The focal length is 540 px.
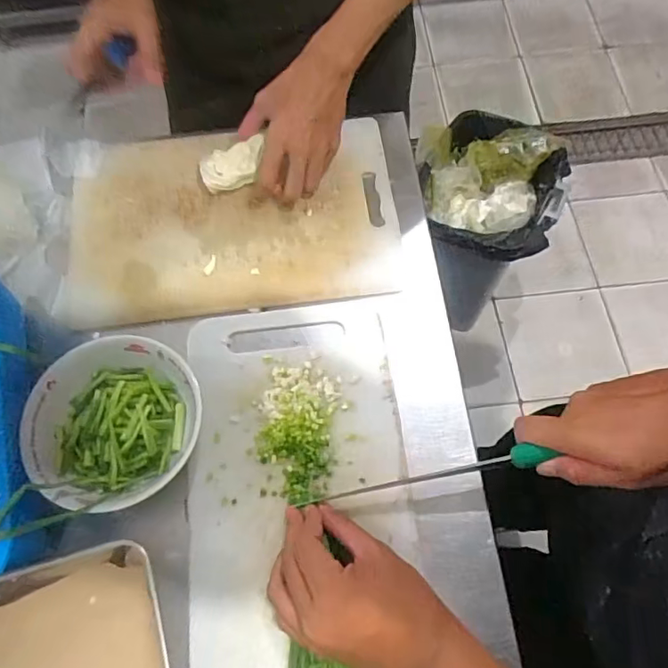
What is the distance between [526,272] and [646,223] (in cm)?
40.8

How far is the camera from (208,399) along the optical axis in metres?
0.50

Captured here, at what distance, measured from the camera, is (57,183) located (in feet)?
1.99

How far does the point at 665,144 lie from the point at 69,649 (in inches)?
84.36

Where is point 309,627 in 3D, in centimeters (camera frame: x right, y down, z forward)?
(-1.7, 20.7, 38.0)

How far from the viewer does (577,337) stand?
1.50 m

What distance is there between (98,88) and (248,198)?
0.655 ft

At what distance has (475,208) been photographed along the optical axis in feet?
3.77

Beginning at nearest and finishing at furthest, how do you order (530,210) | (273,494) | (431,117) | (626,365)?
(273,494)
(530,210)
(626,365)
(431,117)

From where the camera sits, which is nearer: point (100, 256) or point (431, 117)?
point (100, 256)

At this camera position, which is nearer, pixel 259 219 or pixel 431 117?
pixel 259 219

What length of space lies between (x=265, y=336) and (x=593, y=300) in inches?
50.28

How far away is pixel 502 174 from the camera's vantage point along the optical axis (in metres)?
1.20

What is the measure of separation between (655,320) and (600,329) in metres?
0.16

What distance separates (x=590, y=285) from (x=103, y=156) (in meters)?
1.35

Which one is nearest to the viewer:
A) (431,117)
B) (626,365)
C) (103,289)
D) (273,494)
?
(273,494)

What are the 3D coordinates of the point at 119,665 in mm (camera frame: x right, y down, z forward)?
(-173, 268, 435)

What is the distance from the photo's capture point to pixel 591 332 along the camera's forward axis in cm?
150.2

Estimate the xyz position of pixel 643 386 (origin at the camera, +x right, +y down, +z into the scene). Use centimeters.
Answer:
(23.6, 4.0, 41.1)

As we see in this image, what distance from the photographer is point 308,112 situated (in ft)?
1.74

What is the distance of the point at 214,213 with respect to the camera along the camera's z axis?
581 mm

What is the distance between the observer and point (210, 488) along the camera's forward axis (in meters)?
0.48
